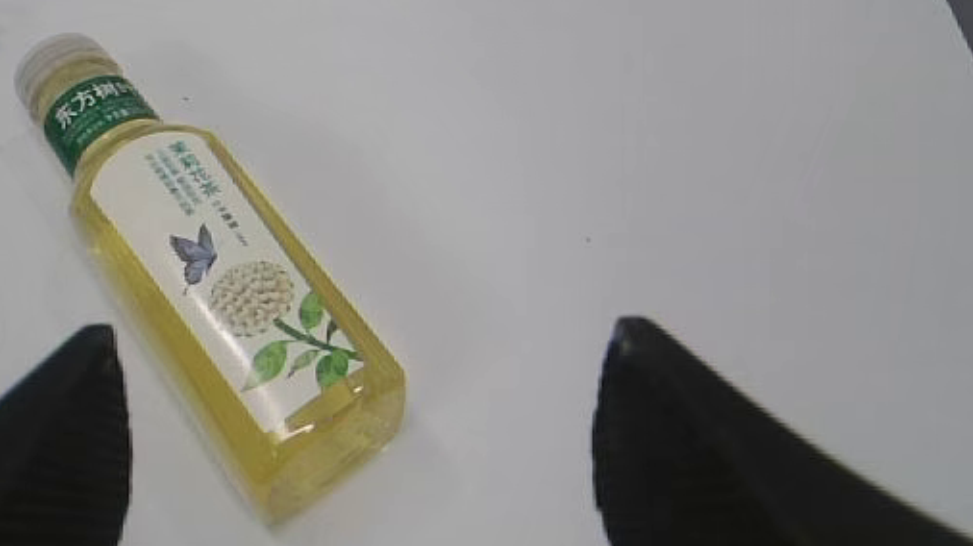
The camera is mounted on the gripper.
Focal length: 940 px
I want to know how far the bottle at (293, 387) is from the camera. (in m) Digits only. 0.289
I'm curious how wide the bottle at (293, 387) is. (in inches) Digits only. 2.3
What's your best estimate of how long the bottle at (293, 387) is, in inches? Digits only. 8.1
